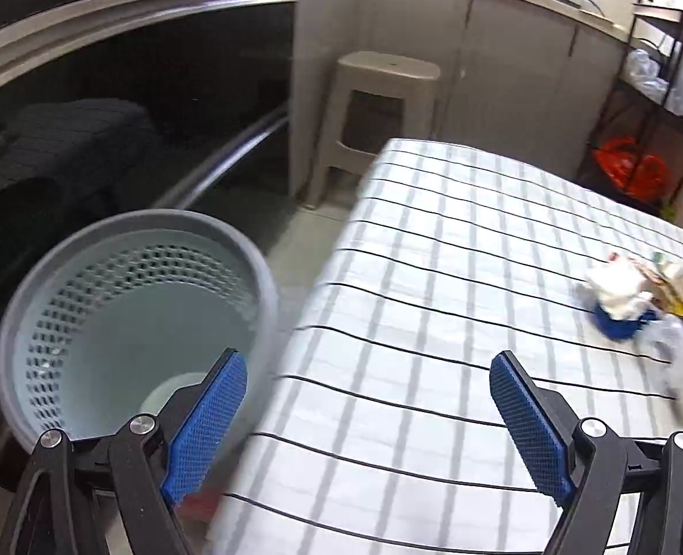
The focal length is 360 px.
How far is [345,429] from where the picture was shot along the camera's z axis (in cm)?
21.3

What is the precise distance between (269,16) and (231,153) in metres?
0.270

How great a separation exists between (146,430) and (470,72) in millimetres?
1213

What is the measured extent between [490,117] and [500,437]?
1.114m

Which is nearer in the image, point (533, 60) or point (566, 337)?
point (566, 337)

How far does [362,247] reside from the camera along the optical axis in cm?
33.5

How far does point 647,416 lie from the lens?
20.6 centimetres

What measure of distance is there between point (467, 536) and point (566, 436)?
0.154 m

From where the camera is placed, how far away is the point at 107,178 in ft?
1.116

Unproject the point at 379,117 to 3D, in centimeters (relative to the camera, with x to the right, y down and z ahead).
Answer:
(9.4, -41.7, 85.2)

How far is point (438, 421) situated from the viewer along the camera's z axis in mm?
219

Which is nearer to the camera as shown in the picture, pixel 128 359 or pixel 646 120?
pixel 128 359

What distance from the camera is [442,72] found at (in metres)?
0.982

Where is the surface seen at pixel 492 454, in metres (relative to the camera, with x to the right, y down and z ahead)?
(0.098, 0.120, 0.200)

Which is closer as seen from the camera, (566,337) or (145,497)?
(145,497)

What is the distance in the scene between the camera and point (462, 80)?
38.49 inches

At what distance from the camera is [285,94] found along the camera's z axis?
691 mm
